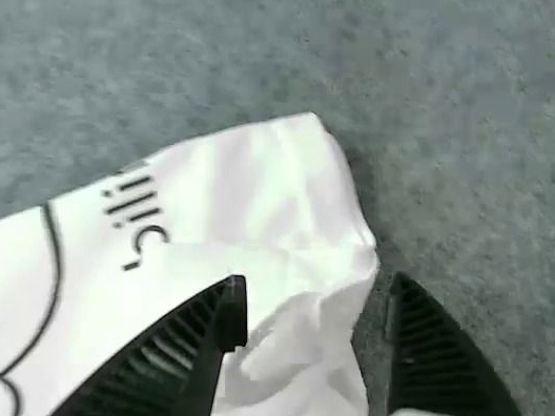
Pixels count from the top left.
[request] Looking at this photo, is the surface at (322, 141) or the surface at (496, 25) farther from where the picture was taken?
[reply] the surface at (496, 25)
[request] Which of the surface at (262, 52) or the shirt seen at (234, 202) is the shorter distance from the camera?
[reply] the shirt seen at (234, 202)
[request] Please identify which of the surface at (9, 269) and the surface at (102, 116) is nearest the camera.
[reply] the surface at (9, 269)
